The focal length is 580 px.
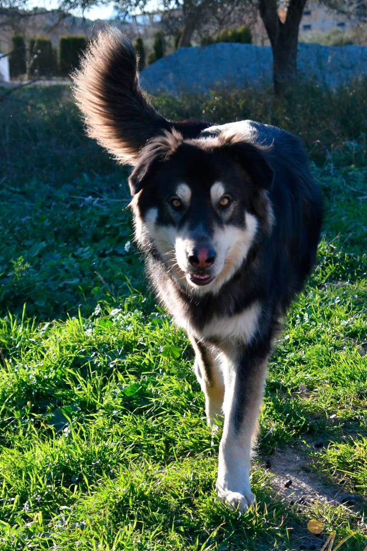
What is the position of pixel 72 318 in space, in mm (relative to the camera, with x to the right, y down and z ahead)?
(-863, 332, 4548)

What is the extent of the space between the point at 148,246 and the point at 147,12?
347 inches

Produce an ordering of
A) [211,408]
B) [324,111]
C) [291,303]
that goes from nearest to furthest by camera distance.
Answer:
[211,408]
[291,303]
[324,111]

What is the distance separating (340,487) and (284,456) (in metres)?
0.37

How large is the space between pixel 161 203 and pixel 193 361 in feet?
4.61

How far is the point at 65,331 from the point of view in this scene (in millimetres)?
4339

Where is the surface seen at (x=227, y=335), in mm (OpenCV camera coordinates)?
(232, 311, 3046)

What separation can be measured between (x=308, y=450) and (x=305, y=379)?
2.22ft

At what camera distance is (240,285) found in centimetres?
310

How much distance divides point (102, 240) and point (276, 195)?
3.49 metres

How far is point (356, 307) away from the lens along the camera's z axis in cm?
469

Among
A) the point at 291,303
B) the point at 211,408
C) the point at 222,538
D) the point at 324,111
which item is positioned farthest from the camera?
the point at 324,111

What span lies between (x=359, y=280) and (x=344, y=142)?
394 cm

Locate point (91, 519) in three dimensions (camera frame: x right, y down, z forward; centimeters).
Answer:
(-43, 115, 272)

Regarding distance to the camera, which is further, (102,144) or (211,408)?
(102,144)

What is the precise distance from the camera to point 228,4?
33.8 ft

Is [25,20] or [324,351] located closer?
[324,351]

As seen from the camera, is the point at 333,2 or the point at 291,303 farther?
the point at 333,2

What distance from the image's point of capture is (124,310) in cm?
476

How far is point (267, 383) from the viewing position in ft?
12.5

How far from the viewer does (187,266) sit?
2807mm

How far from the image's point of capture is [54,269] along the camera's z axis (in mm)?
5694

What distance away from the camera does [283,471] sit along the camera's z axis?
309 cm
